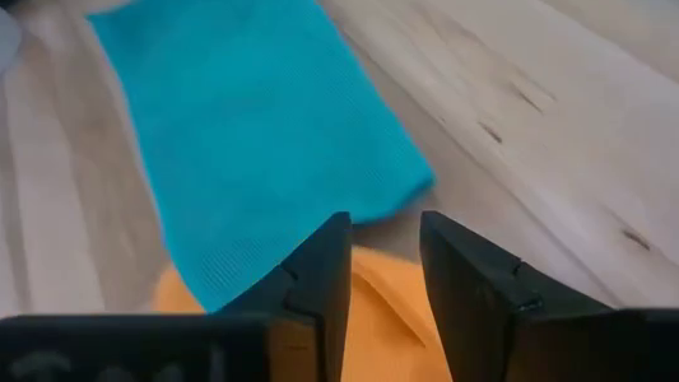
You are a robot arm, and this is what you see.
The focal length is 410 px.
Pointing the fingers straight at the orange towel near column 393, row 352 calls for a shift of 0 in to the right and 3 in down.
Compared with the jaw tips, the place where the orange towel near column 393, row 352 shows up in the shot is lower.
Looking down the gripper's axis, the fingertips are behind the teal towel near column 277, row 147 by 5 in.
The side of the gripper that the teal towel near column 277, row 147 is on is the left.
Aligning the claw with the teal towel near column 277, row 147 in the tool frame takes 2 in to the left and 1 in down.
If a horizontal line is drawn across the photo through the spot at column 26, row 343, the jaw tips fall above it.
